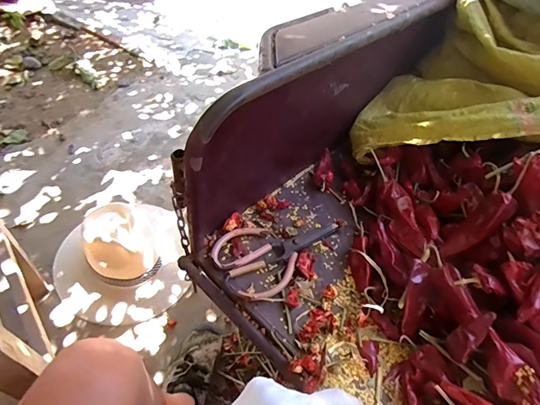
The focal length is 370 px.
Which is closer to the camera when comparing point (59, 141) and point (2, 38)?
point (59, 141)

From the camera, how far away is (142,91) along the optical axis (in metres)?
1.441

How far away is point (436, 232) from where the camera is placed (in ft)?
1.540

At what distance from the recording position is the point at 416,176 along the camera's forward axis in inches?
22.11

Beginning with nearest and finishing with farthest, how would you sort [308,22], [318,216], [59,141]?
1. [308,22]
2. [318,216]
3. [59,141]

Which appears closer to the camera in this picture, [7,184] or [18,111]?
[7,184]

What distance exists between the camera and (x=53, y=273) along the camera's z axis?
0.882 meters

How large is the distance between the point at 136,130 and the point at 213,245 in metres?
0.903

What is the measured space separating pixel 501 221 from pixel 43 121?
136.4cm

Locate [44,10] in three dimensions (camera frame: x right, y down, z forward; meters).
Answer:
(-1.004, -0.858, 1.656)

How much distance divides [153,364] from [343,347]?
1.651ft

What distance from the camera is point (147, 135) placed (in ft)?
4.113

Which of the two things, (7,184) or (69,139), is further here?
(69,139)

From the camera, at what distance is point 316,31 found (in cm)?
48.2

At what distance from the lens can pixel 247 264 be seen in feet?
1.611

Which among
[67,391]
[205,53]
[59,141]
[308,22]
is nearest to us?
[67,391]

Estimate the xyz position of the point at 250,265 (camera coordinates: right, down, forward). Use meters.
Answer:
(-0.025, 0.083, 0.491)

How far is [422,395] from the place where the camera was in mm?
388

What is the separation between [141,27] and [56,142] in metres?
0.920

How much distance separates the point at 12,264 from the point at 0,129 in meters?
0.794

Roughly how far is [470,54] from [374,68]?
0.570ft

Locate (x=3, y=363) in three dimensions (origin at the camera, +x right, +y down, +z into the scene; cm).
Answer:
(-27.6, 16.7, 38.4)

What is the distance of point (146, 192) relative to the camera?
1.075 meters
